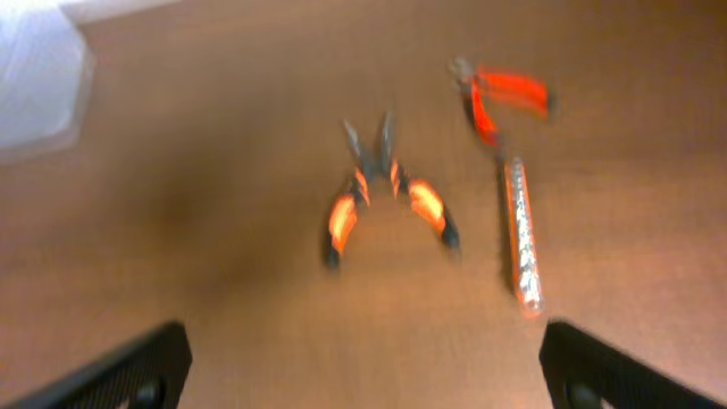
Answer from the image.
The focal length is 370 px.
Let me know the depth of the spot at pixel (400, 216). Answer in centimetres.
Approximately 33.8 cm.
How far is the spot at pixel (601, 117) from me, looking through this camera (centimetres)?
Approximately 34.4 cm.
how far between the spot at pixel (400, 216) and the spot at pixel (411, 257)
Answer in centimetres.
Approximately 4.0 cm.
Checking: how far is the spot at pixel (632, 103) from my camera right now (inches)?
Approximately 13.6 in.
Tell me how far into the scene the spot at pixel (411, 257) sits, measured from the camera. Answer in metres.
Approximately 0.321 m.
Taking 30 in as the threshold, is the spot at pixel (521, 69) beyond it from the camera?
Nope.
